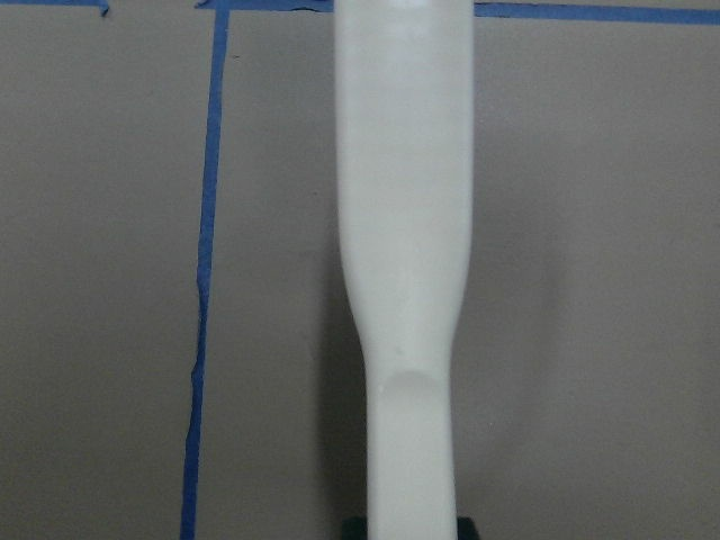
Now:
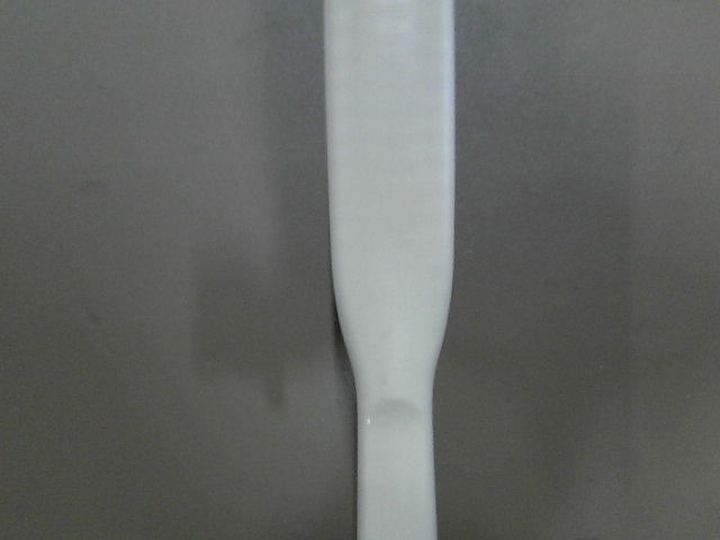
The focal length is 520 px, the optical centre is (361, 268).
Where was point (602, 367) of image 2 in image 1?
[630, 372]
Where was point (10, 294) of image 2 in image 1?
[250, 320]
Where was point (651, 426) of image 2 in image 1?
[661, 410]
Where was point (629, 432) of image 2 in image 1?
[648, 414]
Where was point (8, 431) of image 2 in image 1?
[242, 411]
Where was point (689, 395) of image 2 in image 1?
[684, 390]
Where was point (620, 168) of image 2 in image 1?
[640, 250]
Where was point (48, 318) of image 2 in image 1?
[275, 337]
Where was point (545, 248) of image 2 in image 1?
[594, 297]
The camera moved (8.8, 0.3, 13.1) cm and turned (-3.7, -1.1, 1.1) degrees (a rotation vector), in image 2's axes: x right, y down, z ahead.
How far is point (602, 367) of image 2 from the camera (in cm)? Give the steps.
Match in image 1: (630, 372)
Lens distortion: small
With the camera's turn undone = (630, 372) rotated by (3.7, 1.1, -1.1) degrees = (642, 333)
Shift in x = 642 - 602 = 40 px
Pixels from centre = 642 - 361 = 281 px
Depth = (focal length * move right - pixels from centre * move ahead) / shift = (520 * 8.8 - 281 * 13.1) / 40 = (4576 - 3681.1) / 40 = 894.9 / 40 = 22.4 cm
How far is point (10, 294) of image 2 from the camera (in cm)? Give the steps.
Match in image 1: (250, 320)
Lens distortion: small
With the camera's turn undone = (250, 320) rotated by (3.7, 1.1, -1.1) degrees = (262, 288)
Shift in x = 262 - 10 = 252 px
Pixels from centre = 262 - 361 = -99 px
Depth = (focal length * move right - pixels from centre * move ahead) / shift = (520 * 8.8 - (-99) * 13.1) / 252 = (4576 - (-1296.9)) / 252 = 5872.9 / 252 = 23.3 cm
